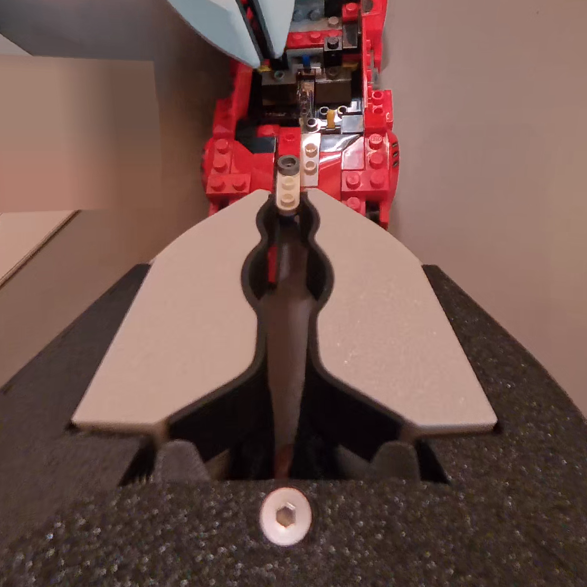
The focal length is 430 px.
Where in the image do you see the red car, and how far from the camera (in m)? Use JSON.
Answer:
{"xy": [363, 171], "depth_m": 0.144}

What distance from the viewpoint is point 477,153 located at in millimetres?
165

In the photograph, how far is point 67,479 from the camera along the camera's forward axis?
6.2cm

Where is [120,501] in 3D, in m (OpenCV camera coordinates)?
(-0.021, 0.024, 0.056)

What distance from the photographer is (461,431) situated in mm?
68

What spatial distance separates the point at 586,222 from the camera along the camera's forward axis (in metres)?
0.15

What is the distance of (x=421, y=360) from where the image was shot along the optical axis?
76 millimetres

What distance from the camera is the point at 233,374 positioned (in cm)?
7.4

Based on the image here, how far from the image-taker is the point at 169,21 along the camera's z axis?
0.669 ft

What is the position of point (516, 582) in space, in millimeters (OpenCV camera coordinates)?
(23, 29, 51)

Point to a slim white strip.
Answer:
(289, 182)

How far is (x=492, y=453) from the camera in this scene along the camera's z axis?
0.06 m
